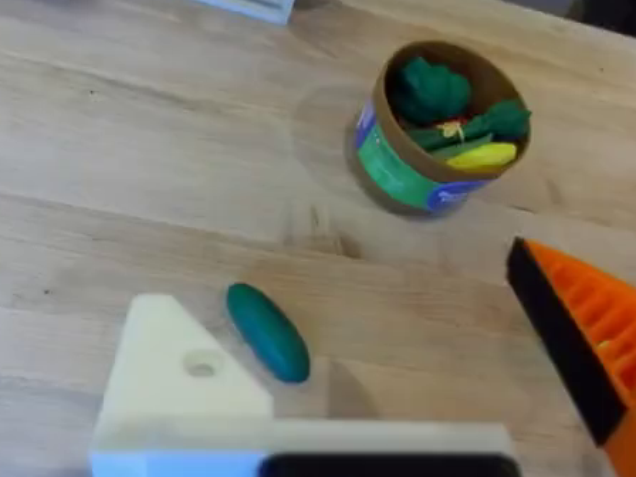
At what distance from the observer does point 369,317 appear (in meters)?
0.447

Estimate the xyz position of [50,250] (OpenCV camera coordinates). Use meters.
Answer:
(-0.209, 0.009, 0.387)

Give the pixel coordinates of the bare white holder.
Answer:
(175,382)

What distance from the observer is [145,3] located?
51.9cm

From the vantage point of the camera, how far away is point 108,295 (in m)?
0.386

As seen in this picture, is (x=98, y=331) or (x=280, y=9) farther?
(x=280, y=9)

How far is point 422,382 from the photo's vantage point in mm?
437

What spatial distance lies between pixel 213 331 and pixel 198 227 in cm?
9.0

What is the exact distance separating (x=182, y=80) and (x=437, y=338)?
13.28 inches

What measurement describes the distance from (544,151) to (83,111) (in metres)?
0.483

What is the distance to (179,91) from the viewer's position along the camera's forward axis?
0.485 metres

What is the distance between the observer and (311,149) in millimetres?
502

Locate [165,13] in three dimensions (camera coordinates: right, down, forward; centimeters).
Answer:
(-15.8, -23.3, 52.2)

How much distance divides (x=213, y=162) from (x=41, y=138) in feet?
0.484

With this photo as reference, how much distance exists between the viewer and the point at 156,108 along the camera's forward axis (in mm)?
470

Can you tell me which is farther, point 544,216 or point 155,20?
point 544,216

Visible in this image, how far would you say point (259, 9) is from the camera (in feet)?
1.804

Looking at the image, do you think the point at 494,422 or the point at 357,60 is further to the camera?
the point at 357,60
